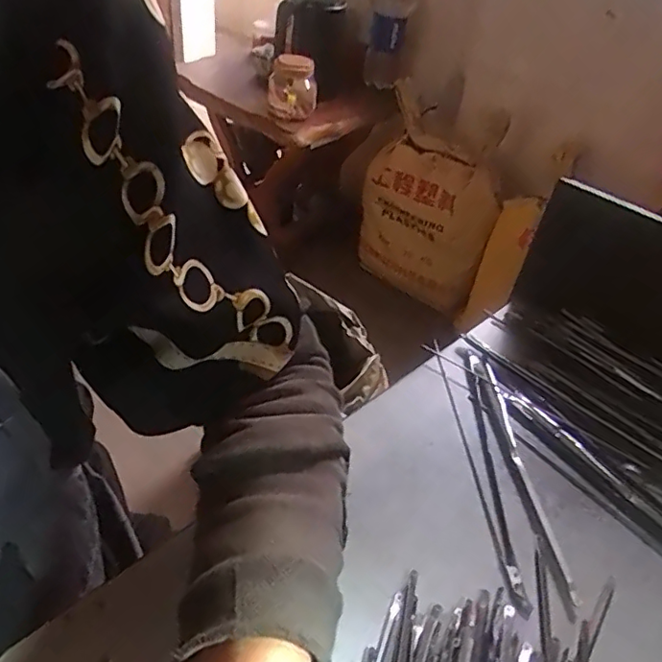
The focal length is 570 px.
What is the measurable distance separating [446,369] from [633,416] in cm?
13.1

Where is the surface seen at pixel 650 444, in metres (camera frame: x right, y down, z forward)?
(0.212, 0.075, 0.375)

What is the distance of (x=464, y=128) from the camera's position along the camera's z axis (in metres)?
1.287

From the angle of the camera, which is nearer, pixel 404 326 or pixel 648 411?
pixel 648 411

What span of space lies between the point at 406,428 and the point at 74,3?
0.294 m

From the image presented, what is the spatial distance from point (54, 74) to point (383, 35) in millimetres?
1270

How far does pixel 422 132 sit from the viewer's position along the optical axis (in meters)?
1.335

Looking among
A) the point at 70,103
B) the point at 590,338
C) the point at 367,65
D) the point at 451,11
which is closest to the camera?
the point at 70,103

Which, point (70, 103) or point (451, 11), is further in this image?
point (451, 11)

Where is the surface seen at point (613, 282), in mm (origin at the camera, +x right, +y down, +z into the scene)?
(214, -37, 428)

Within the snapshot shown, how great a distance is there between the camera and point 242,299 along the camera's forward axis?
0.230 m

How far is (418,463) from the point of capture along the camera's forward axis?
35.9 centimetres

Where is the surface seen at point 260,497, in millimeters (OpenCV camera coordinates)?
(-27, 64, 216)

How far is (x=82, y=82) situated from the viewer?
0.565 feet

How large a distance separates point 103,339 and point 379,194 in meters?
1.236

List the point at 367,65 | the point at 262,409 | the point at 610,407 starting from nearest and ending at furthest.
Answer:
the point at 262,409 → the point at 610,407 → the point at 367,65

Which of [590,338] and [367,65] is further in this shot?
[367,65]

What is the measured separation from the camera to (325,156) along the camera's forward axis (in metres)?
1.606

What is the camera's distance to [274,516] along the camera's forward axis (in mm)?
208

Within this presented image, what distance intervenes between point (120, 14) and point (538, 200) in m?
1.202

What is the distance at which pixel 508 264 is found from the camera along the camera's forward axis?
1337 millimetres

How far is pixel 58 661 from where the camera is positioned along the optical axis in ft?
0.844

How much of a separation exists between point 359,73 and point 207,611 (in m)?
1.413
